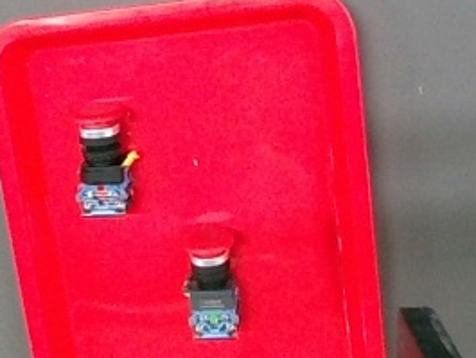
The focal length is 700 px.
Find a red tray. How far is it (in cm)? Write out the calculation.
Position in the image: (238, 89)
Endpoints: (13, 243), (370, 203)
Size in the image = sqrt((370 - 13)^2 + (243 - 203)^2) = 359 px
Physical size: about 26.6 cm
Distance from the camera = focal length * physical size / size in the image = 700 * 26.6 / 359 = 51.9 cm
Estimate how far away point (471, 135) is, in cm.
50.4
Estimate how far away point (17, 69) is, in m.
0.51
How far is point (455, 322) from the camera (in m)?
0.53
